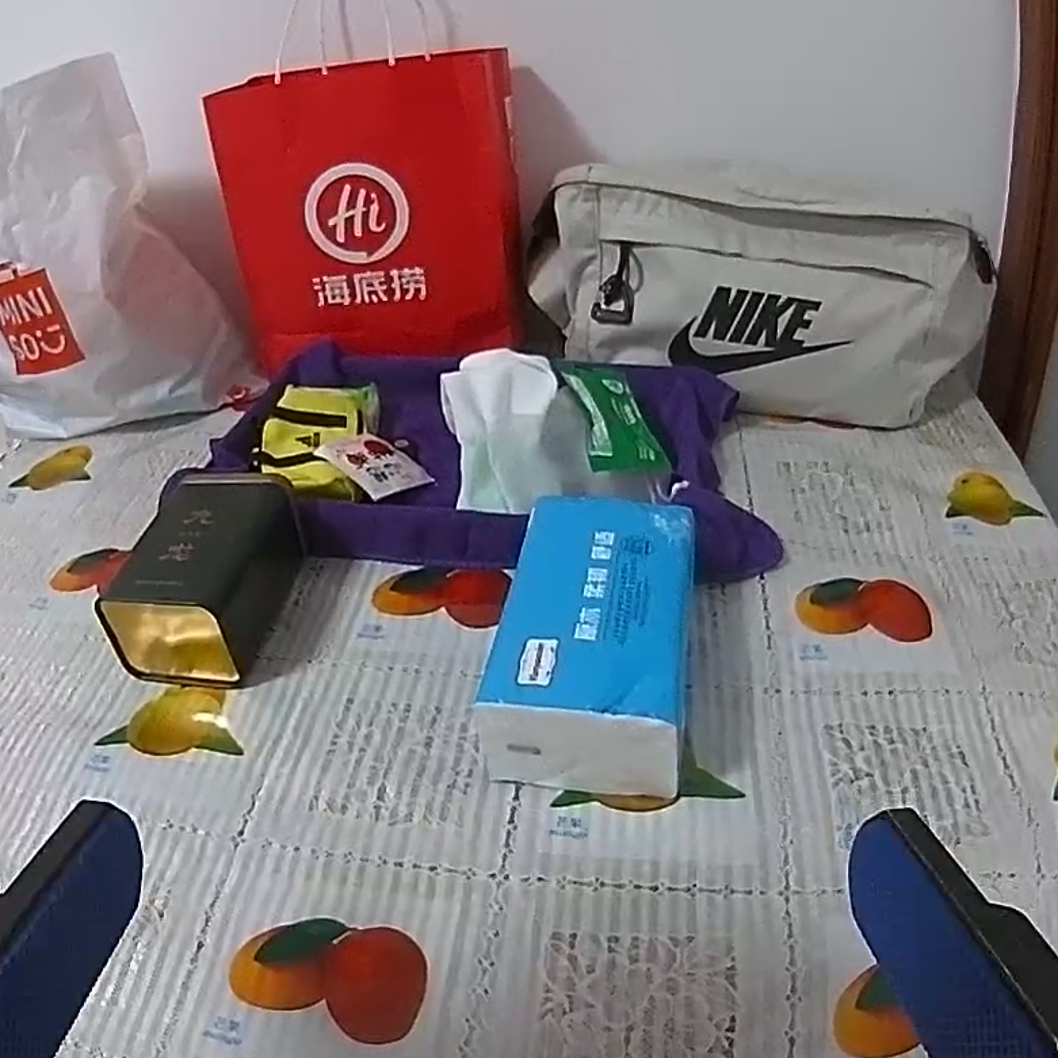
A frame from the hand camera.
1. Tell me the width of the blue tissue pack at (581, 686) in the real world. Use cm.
8.6 centimetres.
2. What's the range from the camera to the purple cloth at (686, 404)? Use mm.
586 millimetres.
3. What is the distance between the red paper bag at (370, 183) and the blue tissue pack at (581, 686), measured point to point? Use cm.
44.9 centimetres.
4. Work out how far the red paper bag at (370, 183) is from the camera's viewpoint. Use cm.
59.8 centimetres.
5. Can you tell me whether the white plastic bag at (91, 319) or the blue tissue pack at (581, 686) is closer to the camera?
The blue tissue pack.
